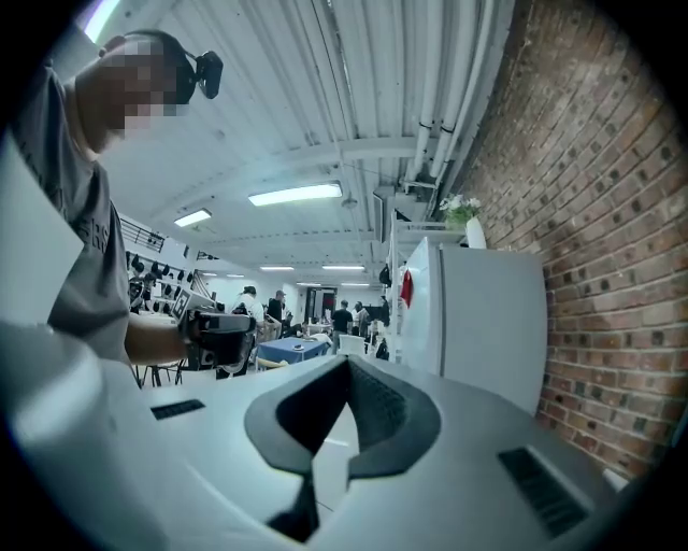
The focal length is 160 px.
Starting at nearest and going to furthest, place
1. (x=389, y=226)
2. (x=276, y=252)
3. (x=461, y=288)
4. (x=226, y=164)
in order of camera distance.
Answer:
(x=461, y=288)
(x=226, y=164)
(x=389, y=226)
(x=276, y=252)

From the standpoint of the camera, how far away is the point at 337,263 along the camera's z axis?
11.847 feet

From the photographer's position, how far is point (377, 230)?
2.68 metres

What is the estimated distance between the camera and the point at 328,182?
1.54 metres

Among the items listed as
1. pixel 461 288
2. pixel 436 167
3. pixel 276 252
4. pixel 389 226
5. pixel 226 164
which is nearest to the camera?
pixel 461 288

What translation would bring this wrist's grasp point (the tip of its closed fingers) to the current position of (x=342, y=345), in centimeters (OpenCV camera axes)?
(-8.7, 116.4, 257.0)

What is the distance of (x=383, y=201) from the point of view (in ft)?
6.15

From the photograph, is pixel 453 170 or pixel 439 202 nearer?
pixel 453 170

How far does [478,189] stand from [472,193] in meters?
0.10

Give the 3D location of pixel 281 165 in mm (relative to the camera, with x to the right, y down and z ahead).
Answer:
(-710, -1177, 1462)

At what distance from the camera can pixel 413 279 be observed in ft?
2.17

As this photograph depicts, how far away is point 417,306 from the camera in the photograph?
1.913ft

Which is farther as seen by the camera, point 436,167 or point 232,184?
point 232,184

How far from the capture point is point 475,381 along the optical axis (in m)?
0.38

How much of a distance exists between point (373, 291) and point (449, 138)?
3.20 m

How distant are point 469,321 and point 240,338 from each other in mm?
610

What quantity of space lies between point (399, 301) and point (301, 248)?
122.76 inches

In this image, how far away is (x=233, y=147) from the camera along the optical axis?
1341mm

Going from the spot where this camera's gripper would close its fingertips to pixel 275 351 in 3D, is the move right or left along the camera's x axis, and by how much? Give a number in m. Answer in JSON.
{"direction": "left", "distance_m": 0.808}

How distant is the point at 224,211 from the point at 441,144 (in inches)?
135.20

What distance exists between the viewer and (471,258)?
1.570ft

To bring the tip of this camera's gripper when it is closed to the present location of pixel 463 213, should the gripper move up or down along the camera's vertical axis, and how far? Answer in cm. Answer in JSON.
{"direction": "up", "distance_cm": 33.0}

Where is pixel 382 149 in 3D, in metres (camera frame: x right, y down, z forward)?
(0.315, -1.163, 1.252)

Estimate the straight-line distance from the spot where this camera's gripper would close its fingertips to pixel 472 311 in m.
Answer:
0.53

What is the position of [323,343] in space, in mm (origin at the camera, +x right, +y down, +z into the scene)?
(-364, 1001, 2264)

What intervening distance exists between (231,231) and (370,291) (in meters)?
3.60
